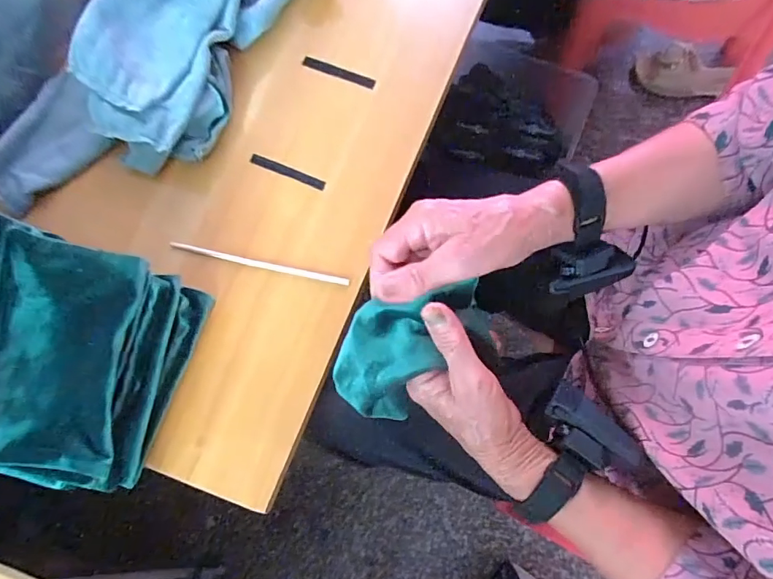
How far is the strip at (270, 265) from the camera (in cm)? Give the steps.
Edge pixels: (170, 246), (349, 283)
Physical size ≈ 16.5 cm
Apparent size = √((349 - 170)² + (283 - 246)²) = 183 px
Focal length ≈ 470 px
Depth = focal length × physical size / apparent size = 470 × 16.5 / 183 = 42.4 cm
